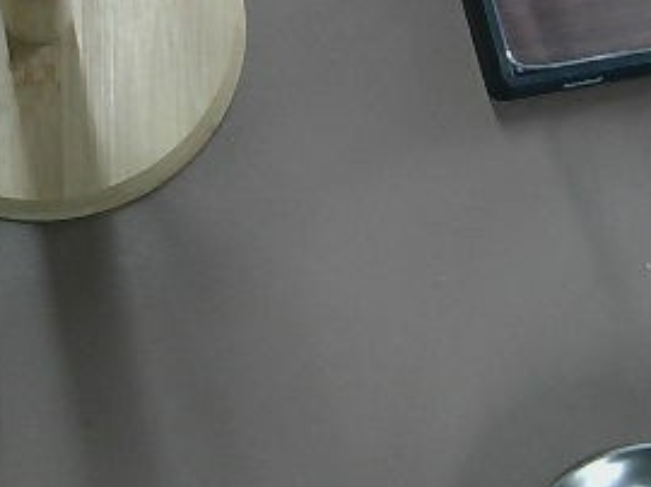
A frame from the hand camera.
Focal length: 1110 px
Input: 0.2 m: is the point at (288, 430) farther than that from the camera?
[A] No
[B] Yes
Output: [B] Yes
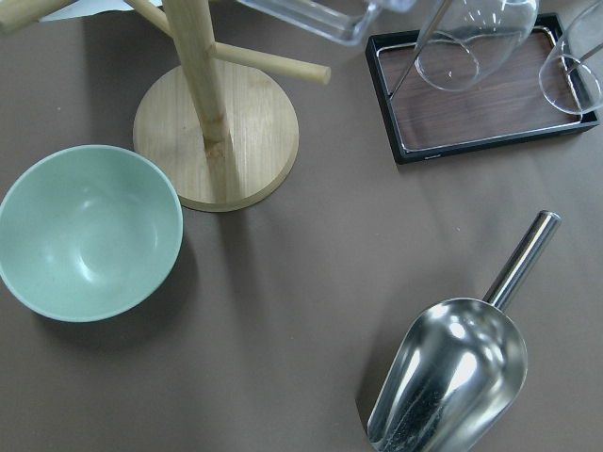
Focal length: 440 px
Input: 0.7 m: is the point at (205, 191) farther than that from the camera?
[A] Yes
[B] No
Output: [B] No
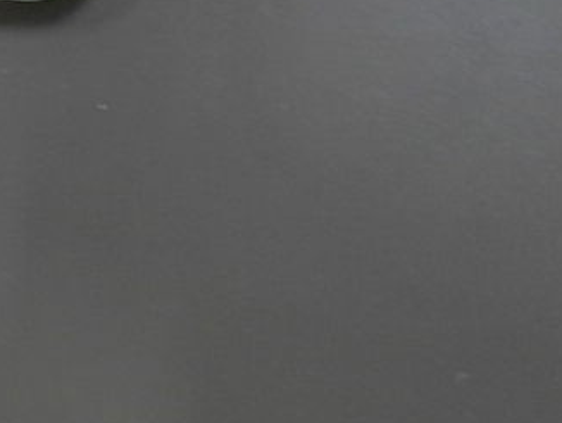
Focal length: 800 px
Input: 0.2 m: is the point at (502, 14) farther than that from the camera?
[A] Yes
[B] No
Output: [A] Yes
